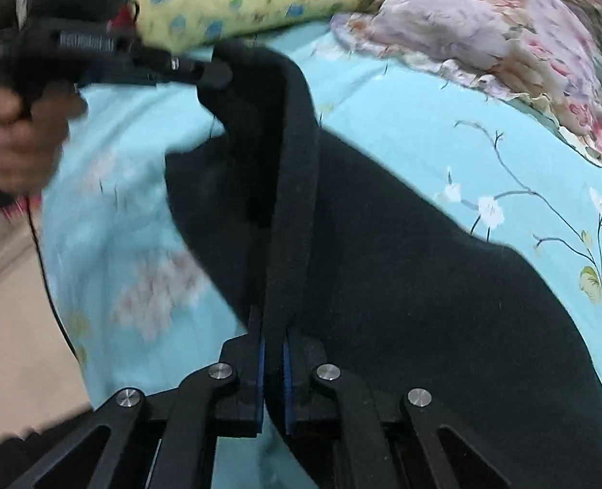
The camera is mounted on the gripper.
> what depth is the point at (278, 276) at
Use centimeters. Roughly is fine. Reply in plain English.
About 11 cm.
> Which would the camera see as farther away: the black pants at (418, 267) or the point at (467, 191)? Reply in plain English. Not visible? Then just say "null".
It would be the point at (467, 191).
